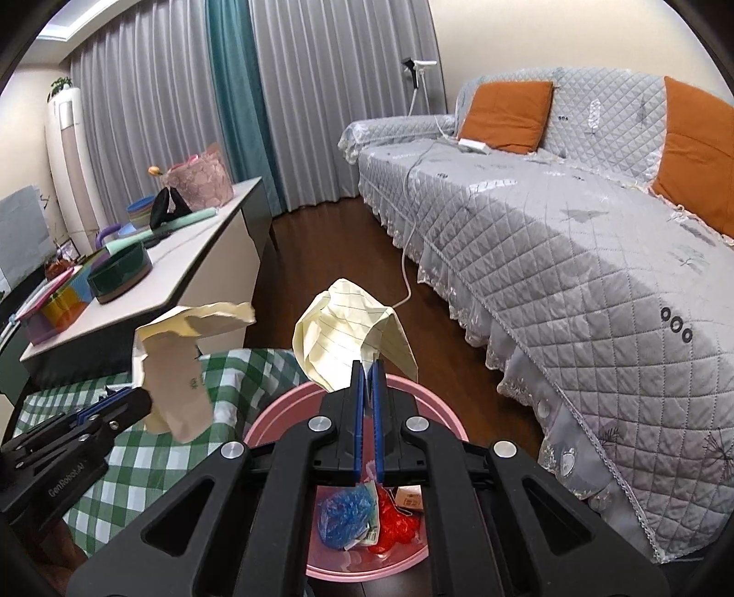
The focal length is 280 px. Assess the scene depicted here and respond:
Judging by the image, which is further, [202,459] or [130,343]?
[130,343]

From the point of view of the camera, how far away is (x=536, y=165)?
662mm

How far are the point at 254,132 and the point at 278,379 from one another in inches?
74.38

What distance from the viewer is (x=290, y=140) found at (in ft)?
5.824

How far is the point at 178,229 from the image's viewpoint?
65.3 centimetres

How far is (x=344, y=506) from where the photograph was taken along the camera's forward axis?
350 mm

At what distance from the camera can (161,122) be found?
1.367 m

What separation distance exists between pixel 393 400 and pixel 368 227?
1528 millimetres

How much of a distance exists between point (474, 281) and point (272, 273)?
0.971 metres

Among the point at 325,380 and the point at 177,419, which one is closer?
the point at 325,380

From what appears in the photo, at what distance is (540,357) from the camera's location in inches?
15.26

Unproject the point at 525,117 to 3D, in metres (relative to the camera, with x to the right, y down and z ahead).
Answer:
(0.647, -0.750, 0.836)

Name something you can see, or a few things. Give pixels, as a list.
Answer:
- pink bin (413, 395)

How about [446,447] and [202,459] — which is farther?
[202,459]

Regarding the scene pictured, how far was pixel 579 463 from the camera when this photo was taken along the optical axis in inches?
11.03

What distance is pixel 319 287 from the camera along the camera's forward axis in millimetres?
1095

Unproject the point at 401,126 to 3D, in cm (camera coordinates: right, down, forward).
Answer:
(20.1, -101.8, 141.5)

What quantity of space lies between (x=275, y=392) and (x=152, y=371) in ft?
0.816
